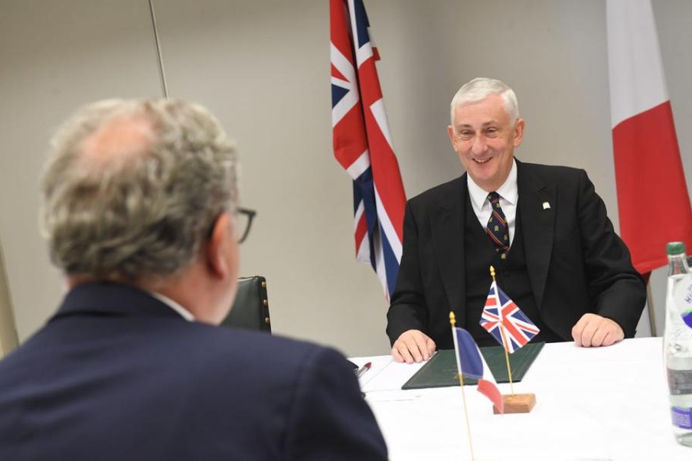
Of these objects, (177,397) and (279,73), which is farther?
(279,73)

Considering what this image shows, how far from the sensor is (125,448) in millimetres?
845

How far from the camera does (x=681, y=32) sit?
3983 mm

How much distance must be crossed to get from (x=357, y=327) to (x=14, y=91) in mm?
2602

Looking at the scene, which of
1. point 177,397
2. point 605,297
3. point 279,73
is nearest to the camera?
point 177,397

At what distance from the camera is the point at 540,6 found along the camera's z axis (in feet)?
13.8

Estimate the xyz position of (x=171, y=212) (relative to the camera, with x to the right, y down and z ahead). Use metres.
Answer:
(-0.19, -0.02, 0.91)

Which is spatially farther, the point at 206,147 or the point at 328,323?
the point at 328,323

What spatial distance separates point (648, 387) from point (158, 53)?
12.3ft

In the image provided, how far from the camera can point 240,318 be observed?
259 cm

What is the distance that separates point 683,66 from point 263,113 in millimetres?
2240

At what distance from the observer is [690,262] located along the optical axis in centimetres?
167

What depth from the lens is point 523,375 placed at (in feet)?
7.17

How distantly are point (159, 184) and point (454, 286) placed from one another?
7.58ft

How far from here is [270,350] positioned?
91cm

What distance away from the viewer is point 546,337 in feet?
9.69

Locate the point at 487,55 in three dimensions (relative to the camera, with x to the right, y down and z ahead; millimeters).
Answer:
(738, -914, 4293)

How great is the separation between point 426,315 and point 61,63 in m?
3.07

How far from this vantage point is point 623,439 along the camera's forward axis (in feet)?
5.26

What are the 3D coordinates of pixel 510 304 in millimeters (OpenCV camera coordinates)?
(437, 196, 2172)

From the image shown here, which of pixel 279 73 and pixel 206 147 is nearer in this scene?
pixel 206 147

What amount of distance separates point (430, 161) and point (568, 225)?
57.5 inches

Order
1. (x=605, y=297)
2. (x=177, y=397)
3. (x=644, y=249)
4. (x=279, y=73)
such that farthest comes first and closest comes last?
(x=279, y=73) > (x=644, y=249) > (x=605, y=297) > (x=177, y=397)
